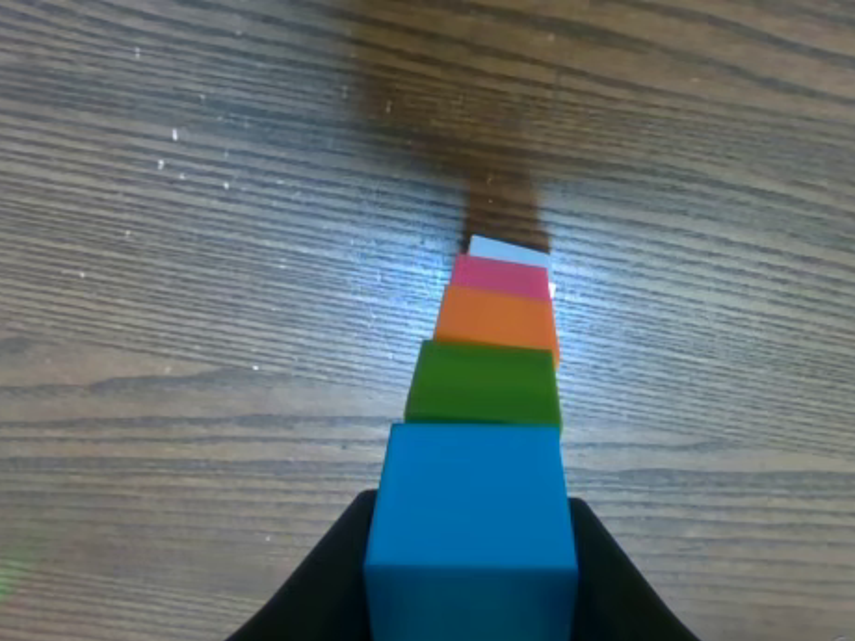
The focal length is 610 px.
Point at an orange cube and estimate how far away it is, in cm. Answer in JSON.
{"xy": [497, 318], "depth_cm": 12.9}
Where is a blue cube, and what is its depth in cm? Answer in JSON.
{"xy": [473, 558], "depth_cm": 7.3}
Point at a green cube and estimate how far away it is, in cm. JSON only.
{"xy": [480, 383], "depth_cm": 10.7}
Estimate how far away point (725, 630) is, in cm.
26.5
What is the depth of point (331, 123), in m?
0.178
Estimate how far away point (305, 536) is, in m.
0.252
